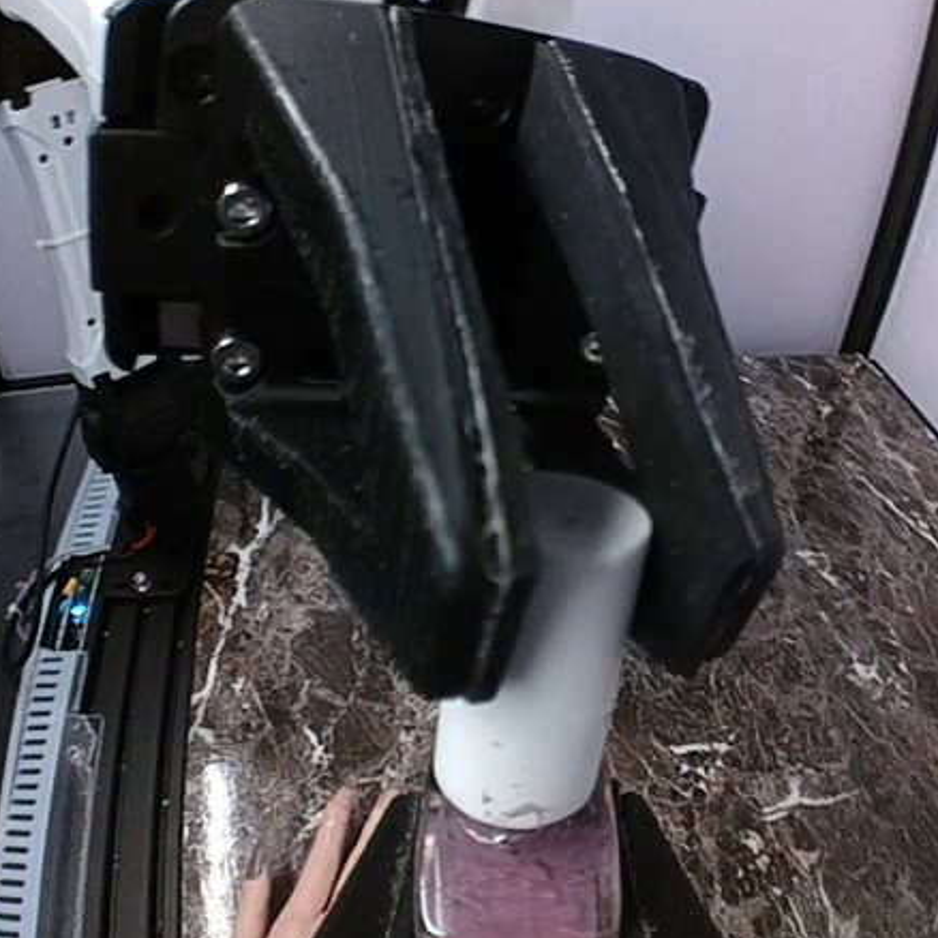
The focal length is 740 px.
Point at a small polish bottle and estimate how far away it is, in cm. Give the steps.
Pixel: (517, 864)
Endpoints: (440, 715), (606, 728)
Apparent span = √((606 - 440)² + (728 - 715)²) = 167 px
True span ≈ 1.5 cm
Distance = focal length · true span / apparent span = 740 · 1.5 / 167 = 6.6 cm
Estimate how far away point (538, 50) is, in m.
0.087
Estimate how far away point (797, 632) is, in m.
0.498
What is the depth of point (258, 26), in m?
0.068
